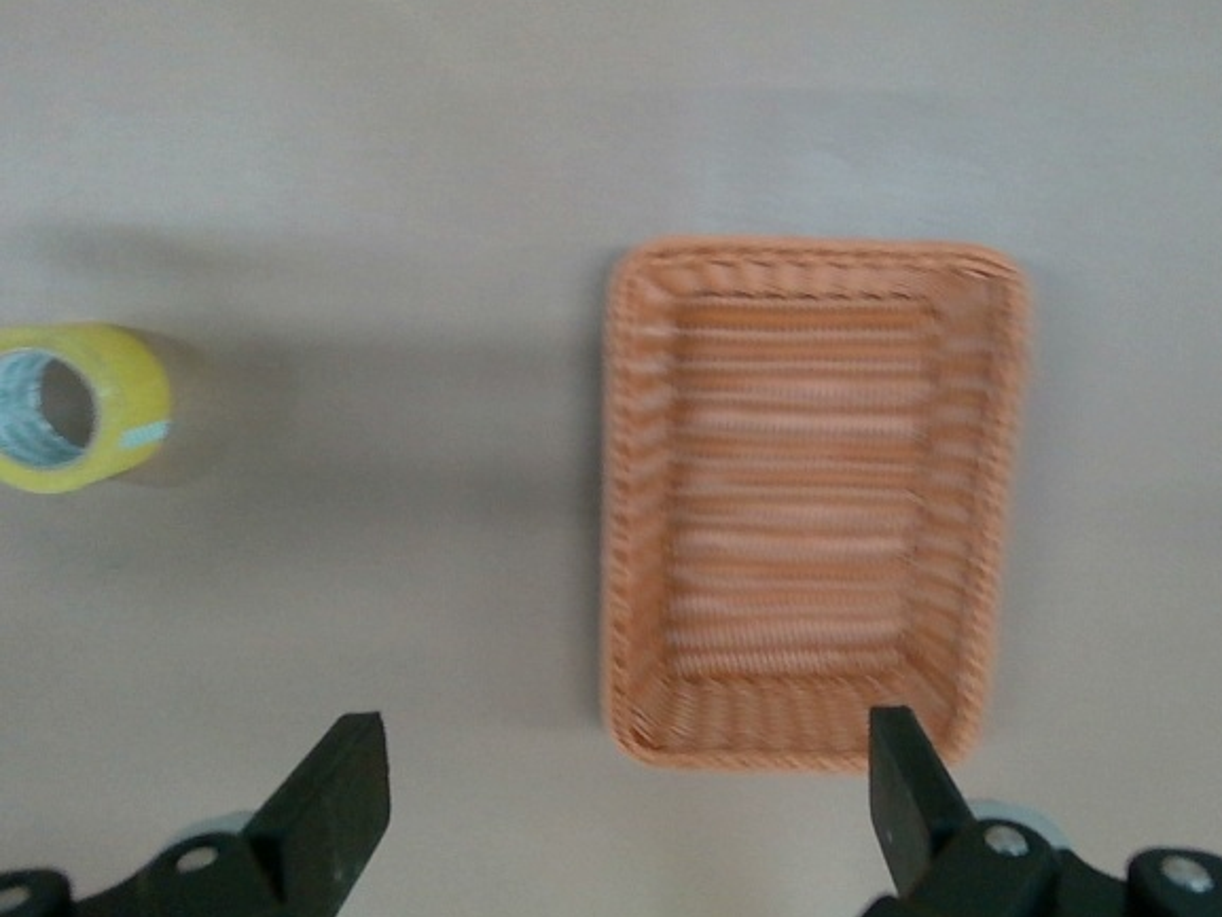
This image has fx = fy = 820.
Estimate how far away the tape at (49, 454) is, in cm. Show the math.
Physical size ≈ 10.2 cm
Edges: (85, 325), (85, 483)
Size in the image = 483 - 325 = 158 px
Depth = focal length · physical size / size in the image = 820 · 10.2 / 158 = 52.9 cm
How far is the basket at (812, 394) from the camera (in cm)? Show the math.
Physical size ≈ 34.1 cm
Edges: (804, 769), (818, 241)
Size in the image = √((818 - 804)² + (769 - 241)²) = 528 px
Depth = focal length · physical size / size in the image = 820 · 34.1 / 528 = 53.0 cm
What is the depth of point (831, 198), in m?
0.526
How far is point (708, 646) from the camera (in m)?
0.583
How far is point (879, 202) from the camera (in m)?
0.526
